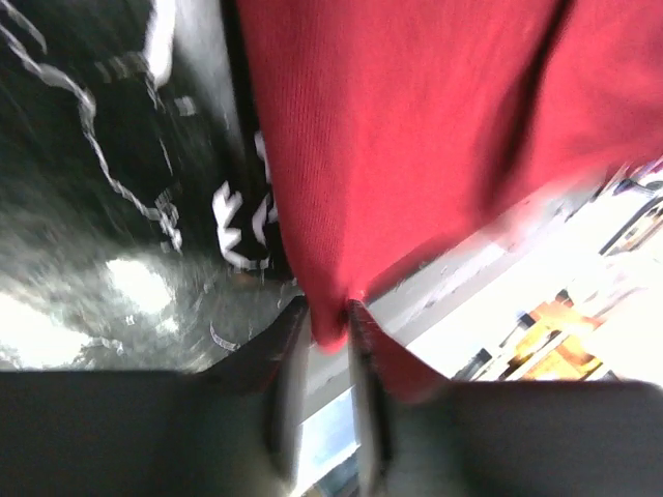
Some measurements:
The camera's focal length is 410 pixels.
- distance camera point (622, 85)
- Around 192 mm.
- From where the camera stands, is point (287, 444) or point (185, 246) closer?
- Point (287, 444).
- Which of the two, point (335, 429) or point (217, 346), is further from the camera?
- Point (335, 429).
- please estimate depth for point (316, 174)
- Around 96 mm.
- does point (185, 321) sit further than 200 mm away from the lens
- No.
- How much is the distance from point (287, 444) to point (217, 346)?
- Around 95 mm.
